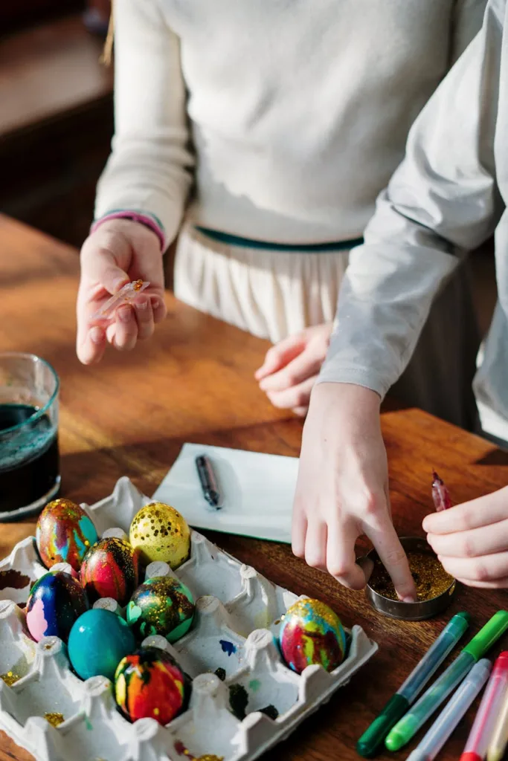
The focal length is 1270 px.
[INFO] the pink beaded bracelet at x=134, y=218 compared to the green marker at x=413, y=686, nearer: the green marker
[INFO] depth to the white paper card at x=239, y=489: 100.1 centimetres
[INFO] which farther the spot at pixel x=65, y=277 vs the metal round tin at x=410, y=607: the spot at pixel x=65, y=277
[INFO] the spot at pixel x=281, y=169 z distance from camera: 119.4 centimetres
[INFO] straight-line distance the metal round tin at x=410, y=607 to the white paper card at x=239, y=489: 19.3 centimetres
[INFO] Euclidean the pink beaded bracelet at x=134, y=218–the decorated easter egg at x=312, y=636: 46.5 centimetres
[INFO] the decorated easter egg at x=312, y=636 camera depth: 81.8 centimetres
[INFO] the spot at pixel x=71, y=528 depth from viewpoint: 90.1 centimetres
